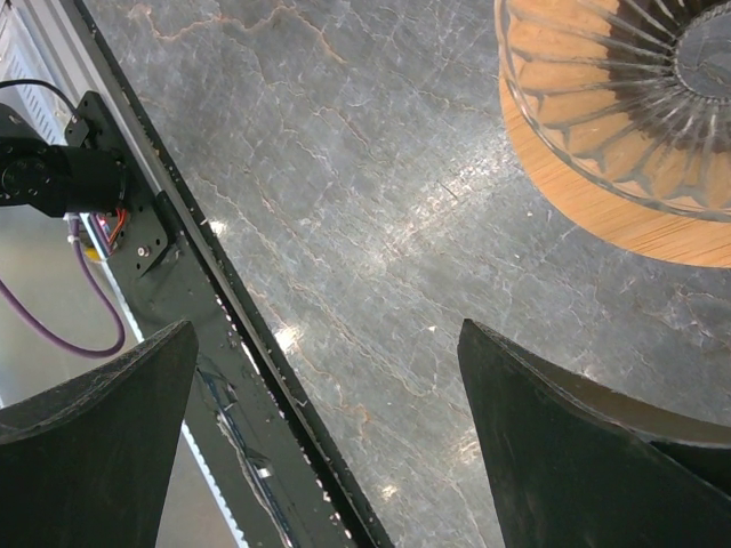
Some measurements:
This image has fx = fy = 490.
(1) What's the camera depth reading for pixel (126,375)?
Solution: 3.8 inches
(2) What's the camera depth reading for pixel (205,470)?
Solution: 18.1 inches
(3) What's the camera depth reading for pixel (523,251)?
Solution: 11.9 inches
(4) What's the camera depth reading for pixel (233,191)?
Solution: 16.3 inches
